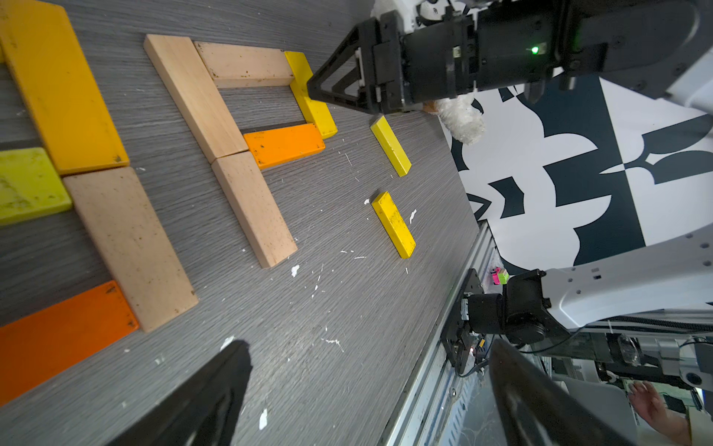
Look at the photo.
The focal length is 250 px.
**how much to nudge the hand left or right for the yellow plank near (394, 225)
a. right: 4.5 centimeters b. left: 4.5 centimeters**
a. right: 4.5 centimeters

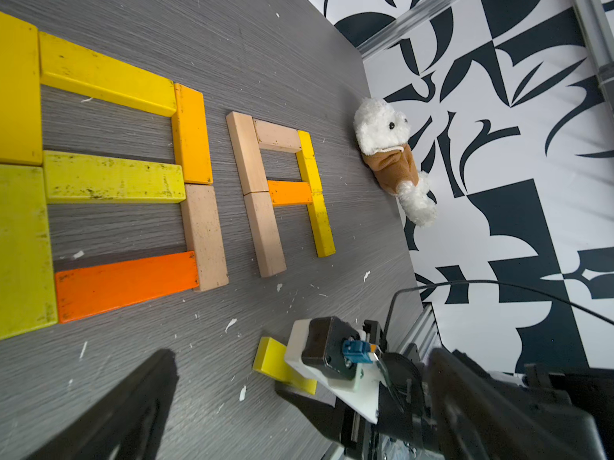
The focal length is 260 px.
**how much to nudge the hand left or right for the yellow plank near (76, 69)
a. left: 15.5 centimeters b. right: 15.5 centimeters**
a. left: 15.5 centimeters

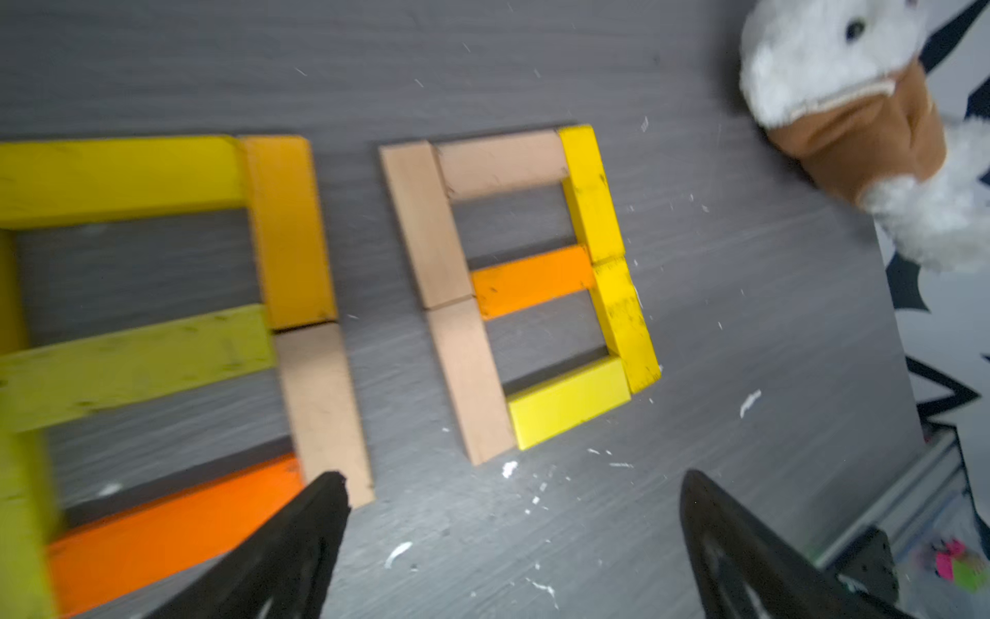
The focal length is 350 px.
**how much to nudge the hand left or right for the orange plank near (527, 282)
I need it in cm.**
right: 1.6 centimeters

